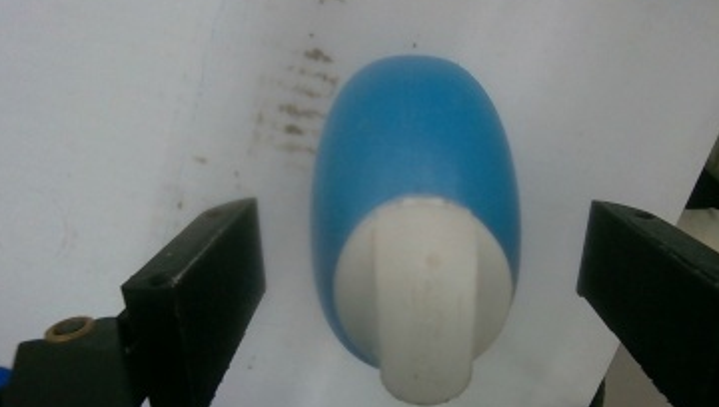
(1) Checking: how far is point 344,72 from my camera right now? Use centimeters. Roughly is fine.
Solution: The depth is 26 centimeters.
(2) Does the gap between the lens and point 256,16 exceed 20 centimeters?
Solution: Yes.
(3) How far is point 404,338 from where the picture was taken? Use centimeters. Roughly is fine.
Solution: Its depth is about 7 centimeters.
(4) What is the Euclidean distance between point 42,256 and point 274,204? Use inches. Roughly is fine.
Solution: Close to 6 inches.
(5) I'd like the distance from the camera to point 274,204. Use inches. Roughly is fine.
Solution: About 11 inches from the camera.
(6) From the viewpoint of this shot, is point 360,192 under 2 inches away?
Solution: No.
